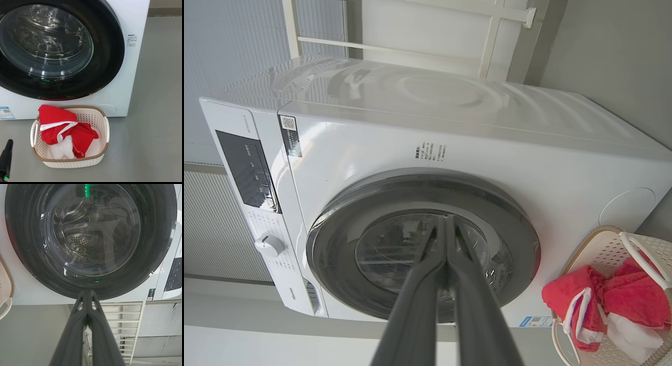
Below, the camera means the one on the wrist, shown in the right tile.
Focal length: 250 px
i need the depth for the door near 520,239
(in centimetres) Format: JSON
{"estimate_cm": 45.7}

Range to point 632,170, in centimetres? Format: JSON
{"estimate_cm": 41.2}

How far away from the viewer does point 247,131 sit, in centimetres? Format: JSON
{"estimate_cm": 39.1}

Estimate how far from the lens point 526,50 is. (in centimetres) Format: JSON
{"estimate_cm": 108.5}

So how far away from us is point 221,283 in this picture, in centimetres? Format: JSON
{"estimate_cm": 181.4}

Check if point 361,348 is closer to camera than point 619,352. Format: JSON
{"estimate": false}

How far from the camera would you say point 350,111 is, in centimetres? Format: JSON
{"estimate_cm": 40.7}

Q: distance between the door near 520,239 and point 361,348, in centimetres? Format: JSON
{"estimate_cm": 168.5}

